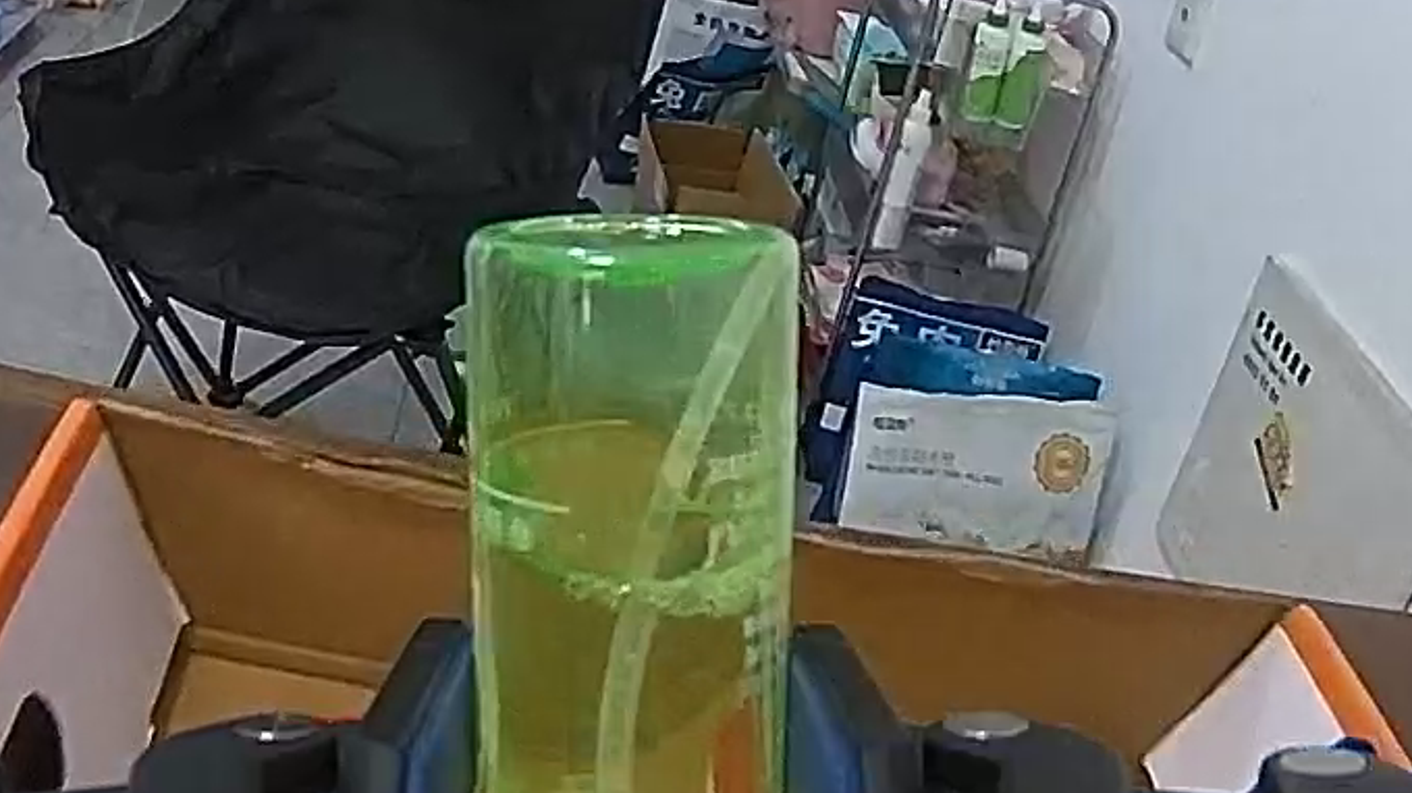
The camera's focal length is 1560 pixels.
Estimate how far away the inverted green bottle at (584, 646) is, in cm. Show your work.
True size ≈ 2.8 cm
Opposite edges: (474, 646), (788, 646)
Apparent size = 788 − 474 = 314 px
Distance = focal length × true size ÷ apparent size = 1560 × 2.8 ÷ 314 = 13.9 cm
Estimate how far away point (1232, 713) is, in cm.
39.9
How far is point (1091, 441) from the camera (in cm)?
165.8
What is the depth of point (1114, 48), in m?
1.913
